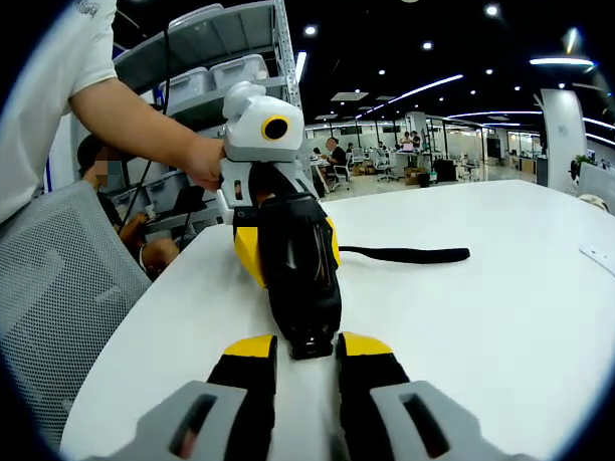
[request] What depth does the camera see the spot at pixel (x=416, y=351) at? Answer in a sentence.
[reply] The depth of the spot at pixel (x=416, y=351) is 9.8 centimeters.
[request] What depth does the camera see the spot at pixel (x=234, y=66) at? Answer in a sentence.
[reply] The depth of the spot at pixel (x=234, y=66) is 83.0 centimeters.
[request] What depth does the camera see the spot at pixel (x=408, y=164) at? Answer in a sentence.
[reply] The depth of the spot at pixel (x=408, y=164) is 440.9 centimeters.
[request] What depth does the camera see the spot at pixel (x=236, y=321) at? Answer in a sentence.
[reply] The depth of the spot at pixel (x=236, y=321) is 15.0 centimeters.
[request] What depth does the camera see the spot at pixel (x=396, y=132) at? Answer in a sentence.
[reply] The depth of the spot at pixel (x=396, y=132) is 506.0 centimeters.
